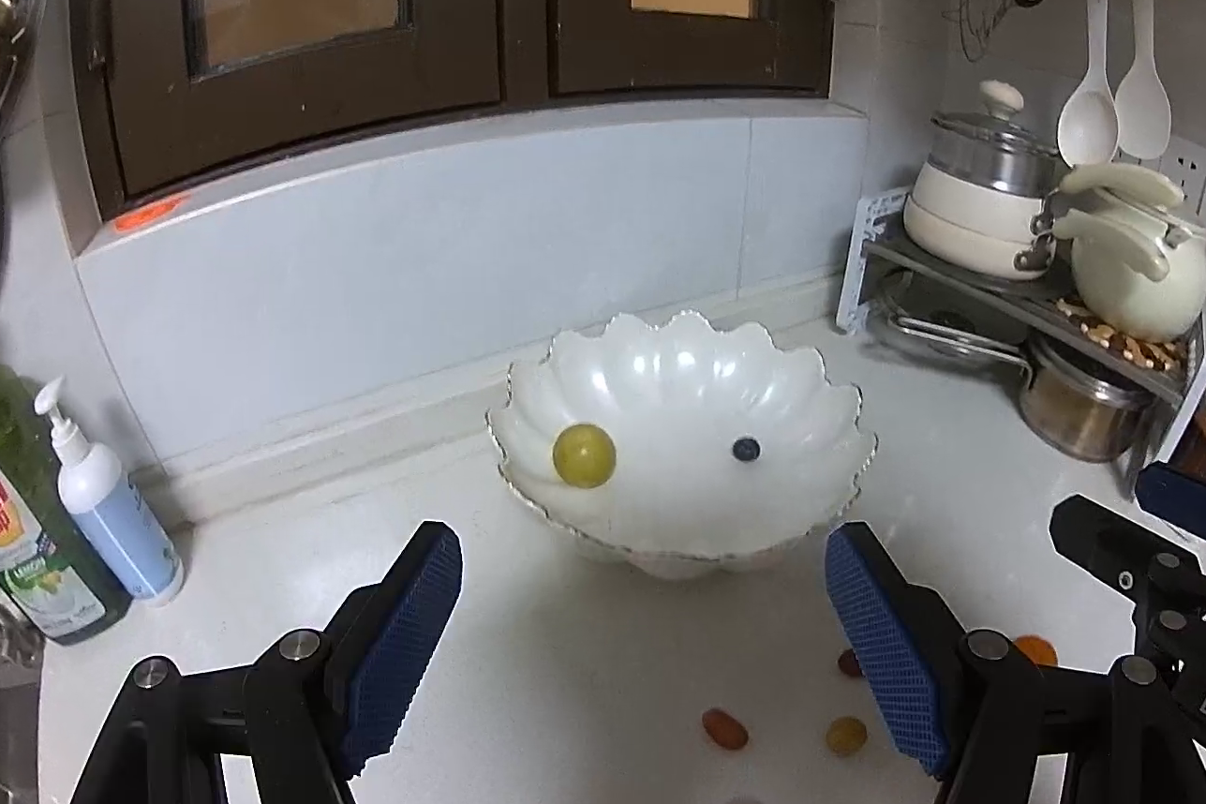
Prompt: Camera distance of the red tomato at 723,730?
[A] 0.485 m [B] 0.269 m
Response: B

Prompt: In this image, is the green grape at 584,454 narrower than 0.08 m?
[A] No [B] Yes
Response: B

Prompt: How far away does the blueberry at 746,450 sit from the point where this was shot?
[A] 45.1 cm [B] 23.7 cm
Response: A

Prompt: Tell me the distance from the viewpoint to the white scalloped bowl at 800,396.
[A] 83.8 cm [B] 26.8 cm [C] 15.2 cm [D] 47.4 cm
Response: D

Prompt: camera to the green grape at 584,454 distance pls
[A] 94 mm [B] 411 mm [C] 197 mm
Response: B

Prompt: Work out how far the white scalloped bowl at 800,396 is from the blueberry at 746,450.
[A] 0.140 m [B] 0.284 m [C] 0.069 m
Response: C

